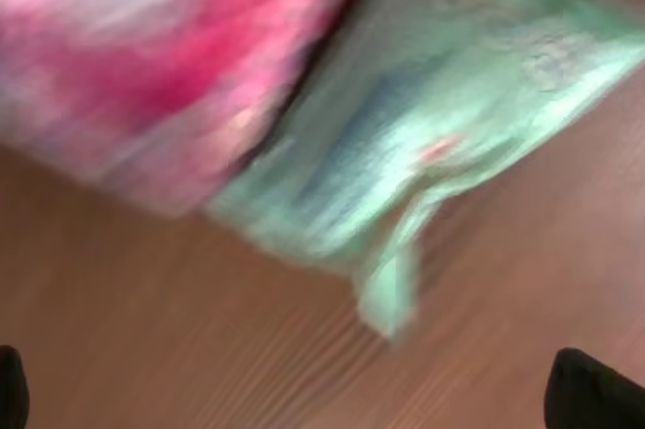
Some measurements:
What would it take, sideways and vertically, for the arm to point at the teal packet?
5.3 cm right, then 3.8 cm up.
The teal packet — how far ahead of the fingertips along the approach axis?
Approximately 7.7 cm.
